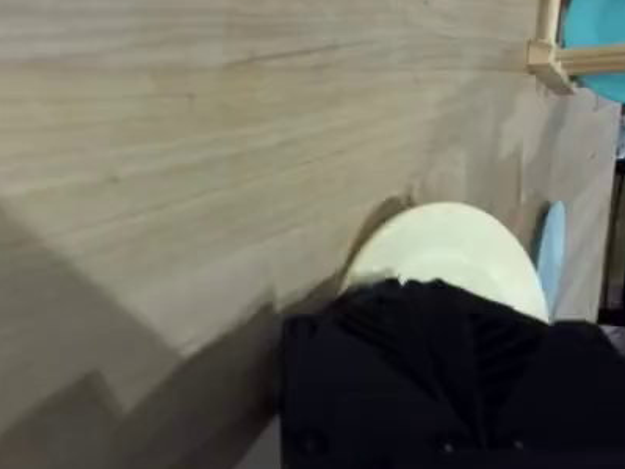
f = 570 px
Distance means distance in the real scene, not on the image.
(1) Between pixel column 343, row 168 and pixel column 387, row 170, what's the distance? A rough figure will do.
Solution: 4 cm.
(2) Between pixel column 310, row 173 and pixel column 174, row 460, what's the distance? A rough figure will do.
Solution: 9 cm.
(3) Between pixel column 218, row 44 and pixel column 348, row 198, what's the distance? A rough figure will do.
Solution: 8 cm.
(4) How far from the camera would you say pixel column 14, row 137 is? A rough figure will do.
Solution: 9 cm.
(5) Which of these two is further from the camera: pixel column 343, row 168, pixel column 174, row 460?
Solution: Pixel column 343, row 168.
